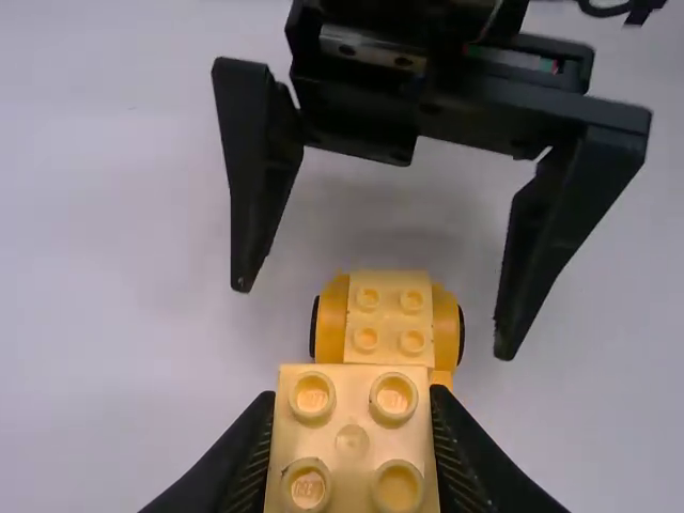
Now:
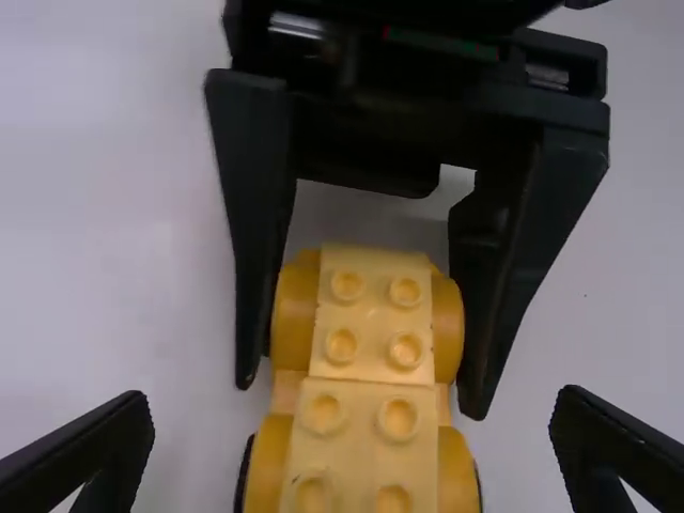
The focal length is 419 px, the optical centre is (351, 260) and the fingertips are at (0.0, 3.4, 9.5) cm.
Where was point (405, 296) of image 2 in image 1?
[412, 304]
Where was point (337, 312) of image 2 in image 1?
[362, 316]
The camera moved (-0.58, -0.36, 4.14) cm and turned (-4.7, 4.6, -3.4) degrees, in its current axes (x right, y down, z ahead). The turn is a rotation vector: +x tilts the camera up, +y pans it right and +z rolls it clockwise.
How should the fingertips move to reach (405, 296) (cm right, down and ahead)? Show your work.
In image 1: (412, 304)
Lens distortion: small
Corrected for the turn = (412, 304) rotated by (4.7, -4.6, 3.4) degrees = (376, 272)
Disparity in x = 376 − 405 = -29 px
Pixels from centre = 376 − 351 = 25 px
Depth = (focal length × move right − pixels from centre × move ahead) / disparity = (419 × (-0.58) − 25 × 4.14) / (-29) = (-243.02 − 103.5) / (-29) = -346.52 / (-29) = 11.9 cm
Right of the camera = (x − centre x) × depth / focal length = (405 − 351) × 11.9 / 419 = 1.5 cm
Down from the camera = (y − centre y) × depth / focal length = (296 − 260) × 11.9 / 419 = 1.0 cm
Offset = (right, down, depth) − fingertips = (1.5, 1.0, 11.9) − (0.0, 3.4, 9.5) = (1.5, -2.4, 2.4) cm
Would closing now pinch that exact spot? no
